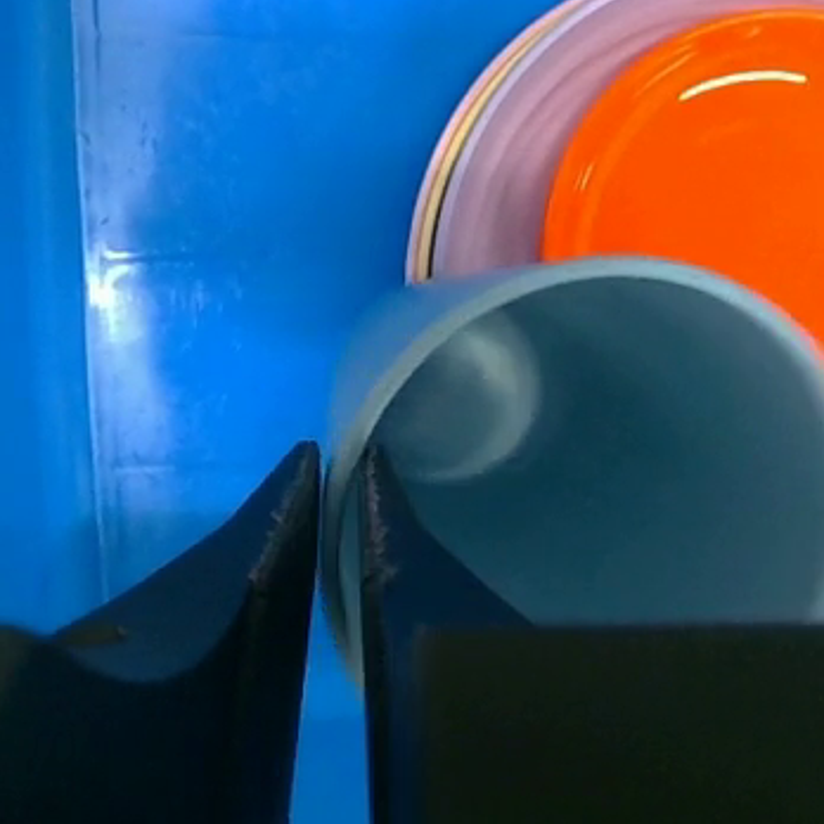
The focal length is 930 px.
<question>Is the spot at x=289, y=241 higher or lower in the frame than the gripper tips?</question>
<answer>higher</answer>
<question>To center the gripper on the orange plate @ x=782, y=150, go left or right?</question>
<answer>right</answer>
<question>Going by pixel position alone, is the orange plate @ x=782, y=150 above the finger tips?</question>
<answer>yes</answer>
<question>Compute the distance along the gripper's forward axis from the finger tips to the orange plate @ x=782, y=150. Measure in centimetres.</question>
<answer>15.6</answer>
